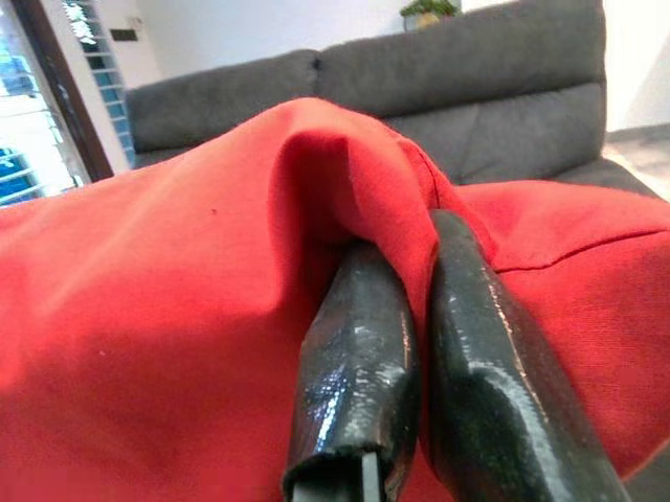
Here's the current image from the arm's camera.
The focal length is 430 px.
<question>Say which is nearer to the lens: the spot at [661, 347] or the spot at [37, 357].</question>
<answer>the spot at [661, 347]</answer>
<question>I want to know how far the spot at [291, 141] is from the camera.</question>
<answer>2.8 in</answer>
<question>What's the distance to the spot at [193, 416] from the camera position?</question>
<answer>3.5 in</answer>
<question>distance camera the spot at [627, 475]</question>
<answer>2.7 in</answer>
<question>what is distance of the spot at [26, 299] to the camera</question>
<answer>4.0 in</answer>
